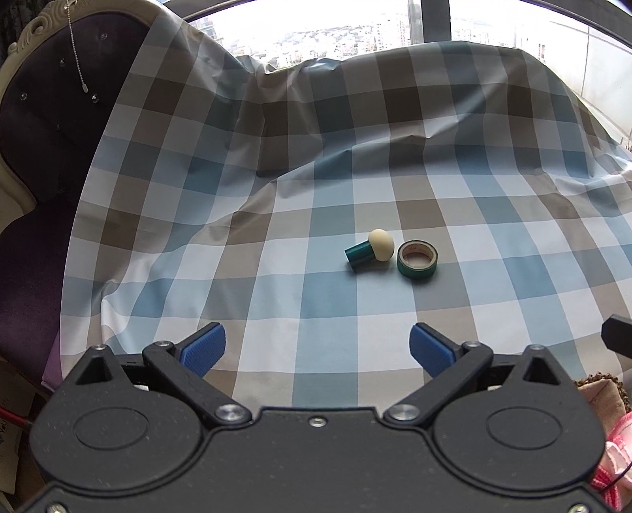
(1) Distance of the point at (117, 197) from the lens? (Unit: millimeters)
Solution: Approx. 413 mm
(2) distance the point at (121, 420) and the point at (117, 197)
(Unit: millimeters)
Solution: Approx. 493 mm
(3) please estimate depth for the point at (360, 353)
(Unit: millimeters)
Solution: Approx. 279 mm
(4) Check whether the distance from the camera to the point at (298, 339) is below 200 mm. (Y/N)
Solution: N
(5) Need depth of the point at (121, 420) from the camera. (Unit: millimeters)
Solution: Approx. 48 mm
